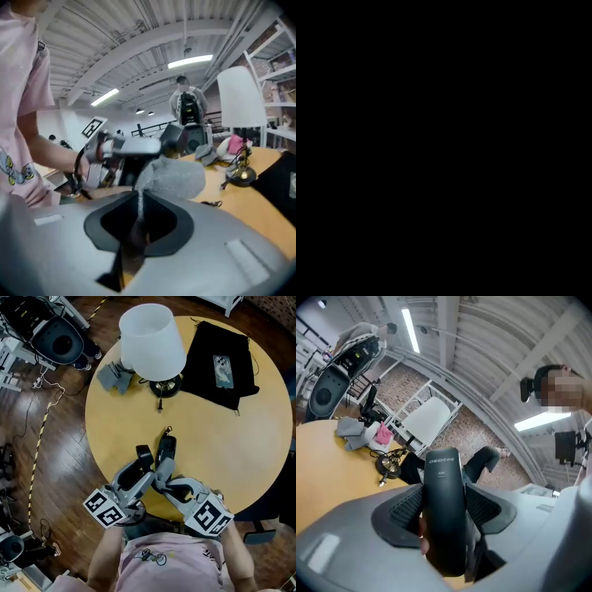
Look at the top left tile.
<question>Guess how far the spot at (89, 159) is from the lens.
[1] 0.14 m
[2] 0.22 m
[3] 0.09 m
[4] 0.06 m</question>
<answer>[1] 0.14 m</answer>
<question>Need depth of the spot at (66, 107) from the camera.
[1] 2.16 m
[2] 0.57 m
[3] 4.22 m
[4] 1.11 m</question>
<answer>[1] 2.16 m</answer>
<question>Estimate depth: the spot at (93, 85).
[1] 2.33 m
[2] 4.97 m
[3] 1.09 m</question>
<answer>[1] 2.33 m</answer>
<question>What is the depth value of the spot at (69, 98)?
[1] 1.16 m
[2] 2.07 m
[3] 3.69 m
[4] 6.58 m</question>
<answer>[2] 2.07 m</answer>
